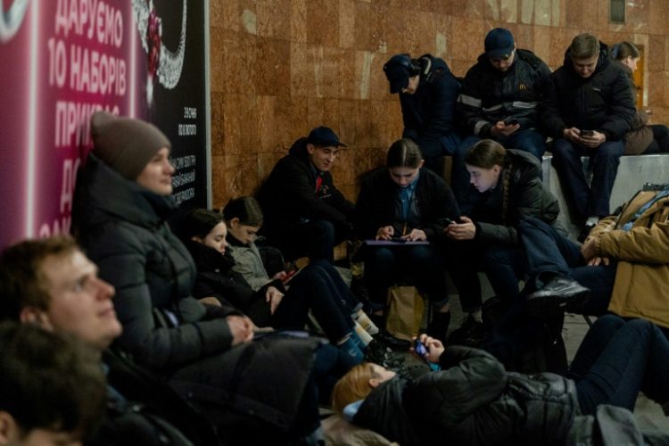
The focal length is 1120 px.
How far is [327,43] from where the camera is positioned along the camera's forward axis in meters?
9.83

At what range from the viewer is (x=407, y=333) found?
7.14m

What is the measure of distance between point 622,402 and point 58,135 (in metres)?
2.43

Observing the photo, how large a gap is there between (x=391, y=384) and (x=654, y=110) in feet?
33.7

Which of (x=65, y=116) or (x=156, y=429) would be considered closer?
(x=156, y=429)

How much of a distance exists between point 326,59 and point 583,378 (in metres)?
5.75

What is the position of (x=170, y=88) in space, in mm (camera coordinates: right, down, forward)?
(-853, -700, 5824)

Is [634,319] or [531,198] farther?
[531,198]

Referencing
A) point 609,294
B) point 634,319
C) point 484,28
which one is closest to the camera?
point 634,319

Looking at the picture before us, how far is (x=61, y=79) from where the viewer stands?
12.1 ft

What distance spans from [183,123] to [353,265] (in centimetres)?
208

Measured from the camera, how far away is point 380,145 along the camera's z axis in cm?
1057

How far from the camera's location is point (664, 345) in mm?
4621

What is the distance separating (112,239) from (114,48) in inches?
48.7

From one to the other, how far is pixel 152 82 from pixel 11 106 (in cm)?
207

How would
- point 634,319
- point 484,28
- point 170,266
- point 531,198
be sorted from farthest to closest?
point 484,28, point 531,198, point 634,319, point 170,266

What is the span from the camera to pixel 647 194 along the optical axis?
5.96m

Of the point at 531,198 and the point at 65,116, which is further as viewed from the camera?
the point at 531,198

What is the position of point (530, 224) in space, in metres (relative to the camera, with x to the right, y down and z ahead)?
(1.08, 0.01, 6.19)

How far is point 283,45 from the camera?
9188 mm

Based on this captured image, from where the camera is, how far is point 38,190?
138 inches

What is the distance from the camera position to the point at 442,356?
4410 mm

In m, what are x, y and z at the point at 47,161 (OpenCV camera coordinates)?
(-0.92, -0.20, 3.59)
